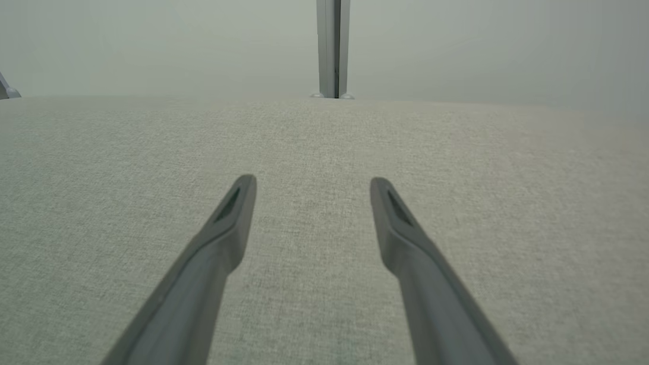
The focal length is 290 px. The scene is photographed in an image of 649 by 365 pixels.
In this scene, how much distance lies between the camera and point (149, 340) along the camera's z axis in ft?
0.184

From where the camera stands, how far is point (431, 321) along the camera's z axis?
0.063m

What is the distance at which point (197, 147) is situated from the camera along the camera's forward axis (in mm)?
277

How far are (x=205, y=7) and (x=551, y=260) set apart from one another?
0.699 m

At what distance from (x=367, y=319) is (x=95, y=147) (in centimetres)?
30.9

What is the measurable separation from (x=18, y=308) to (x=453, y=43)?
0.683 metres

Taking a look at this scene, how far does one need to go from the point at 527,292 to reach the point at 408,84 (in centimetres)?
54.2

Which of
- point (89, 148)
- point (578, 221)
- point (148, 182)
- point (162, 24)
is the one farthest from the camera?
point (162, 24)

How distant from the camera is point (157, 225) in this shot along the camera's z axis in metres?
0.203

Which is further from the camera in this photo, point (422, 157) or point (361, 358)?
point (422, 157)

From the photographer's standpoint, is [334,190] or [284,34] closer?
[334,190]

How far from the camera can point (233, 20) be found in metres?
0.592

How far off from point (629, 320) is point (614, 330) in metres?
0.013

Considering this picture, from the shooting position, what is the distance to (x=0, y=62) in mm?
757

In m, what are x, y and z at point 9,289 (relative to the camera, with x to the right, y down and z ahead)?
(-0.195, 0.067, 0.167)

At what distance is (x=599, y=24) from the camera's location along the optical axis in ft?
1.604

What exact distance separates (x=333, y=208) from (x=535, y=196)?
0.154 m

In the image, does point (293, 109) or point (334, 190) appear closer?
point (334, 190)

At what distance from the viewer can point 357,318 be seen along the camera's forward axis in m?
0.155

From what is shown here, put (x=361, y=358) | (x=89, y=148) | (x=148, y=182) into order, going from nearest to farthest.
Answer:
1. (x=361, y=358)
2. (x=148, y=182)
3. (x=89, y=148)

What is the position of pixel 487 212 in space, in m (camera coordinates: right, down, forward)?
(0.116, 0.021, 0.209)

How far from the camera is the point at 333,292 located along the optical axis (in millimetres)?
165

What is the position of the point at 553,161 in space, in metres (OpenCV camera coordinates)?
(0.204, -0.019, 0.258)
